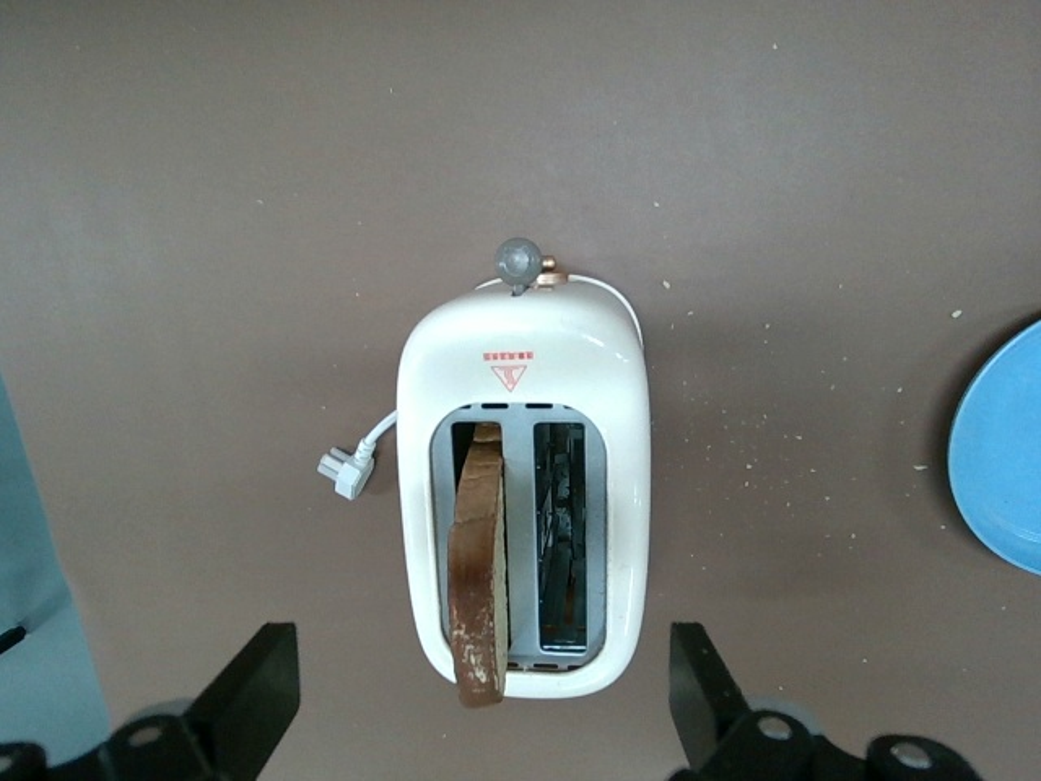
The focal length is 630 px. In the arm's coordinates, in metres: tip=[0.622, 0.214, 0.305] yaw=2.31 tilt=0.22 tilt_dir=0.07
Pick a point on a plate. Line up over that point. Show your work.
Plate: pixel (996, 431)
Going straight down, the gripper lands at: (548, 437)
Offset right in the picture ≈ 0.296 m
Offset up in the picture ≈ -0.036 m
Picture right, in the arm's axes = (cos(yaw), sin(yaw)) = (cos(2.31), sin(2.31)) = (-0.674, 0.739)
Picture up, in the arm's axes = (-sin(yaw), cos(yaw)) = (-0.739, -0.674)
Move = offset right * picture right + offset up * picture up = 0.296 * (-0.674, 0.739) + (-0.036) * (-0.739, -0.674) = (-0.173, 0.243) m
Target = tip + move = (0.622, 0.214) + (-0.173, 0.243) = (0.449, 0.457) m
Length of the move = sqrt((-0.173)^2 + 0.243^2) = 0.298 m
Lined up already (within 0.02 m)? 0.298 >= 0.02, so no
